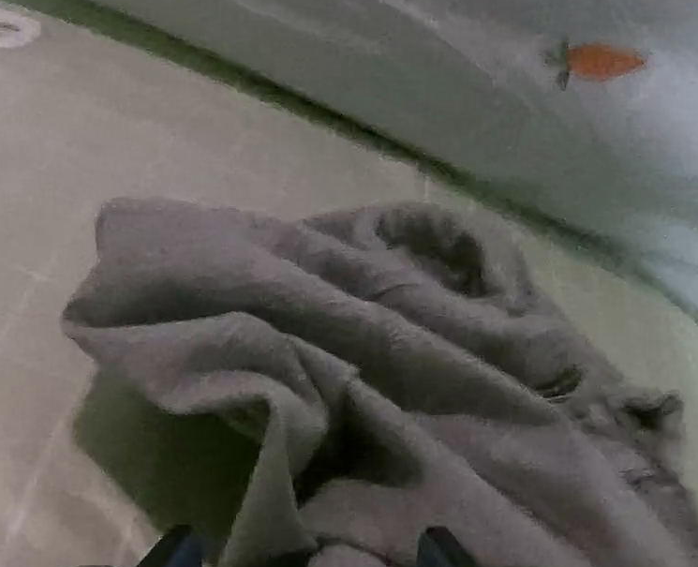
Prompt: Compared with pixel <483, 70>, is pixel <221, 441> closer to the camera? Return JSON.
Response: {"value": true}

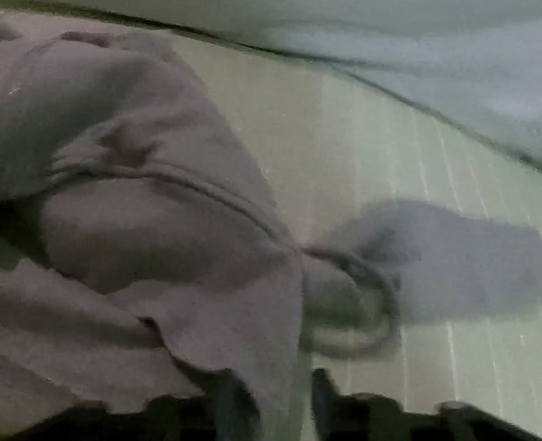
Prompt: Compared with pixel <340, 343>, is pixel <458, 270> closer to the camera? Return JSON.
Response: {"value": false}

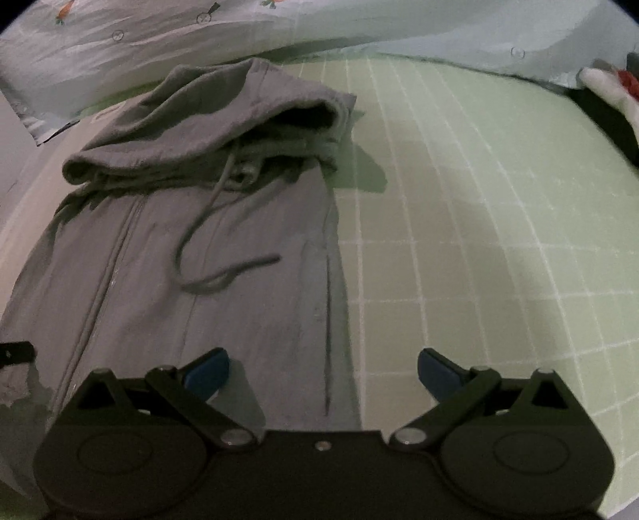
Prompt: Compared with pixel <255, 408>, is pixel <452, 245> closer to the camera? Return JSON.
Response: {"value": false}

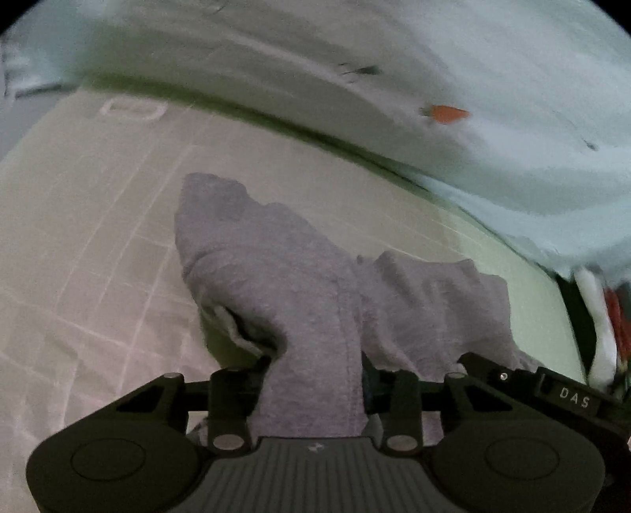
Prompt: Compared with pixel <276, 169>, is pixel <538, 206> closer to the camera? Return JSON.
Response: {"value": false}

